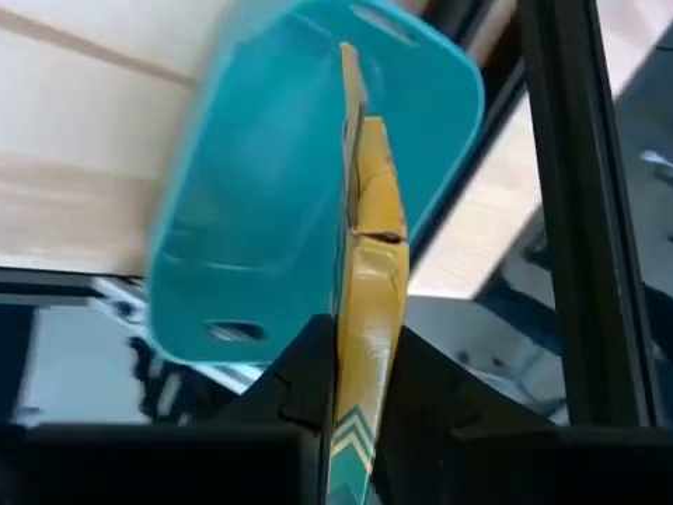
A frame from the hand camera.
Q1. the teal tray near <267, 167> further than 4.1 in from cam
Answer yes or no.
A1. Yes.

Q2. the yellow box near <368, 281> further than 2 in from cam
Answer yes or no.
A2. Yes.

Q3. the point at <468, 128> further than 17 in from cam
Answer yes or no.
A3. No.

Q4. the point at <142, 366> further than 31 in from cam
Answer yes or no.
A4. No.

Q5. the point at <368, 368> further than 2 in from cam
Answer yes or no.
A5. Yes.

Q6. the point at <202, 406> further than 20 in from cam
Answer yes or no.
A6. No.

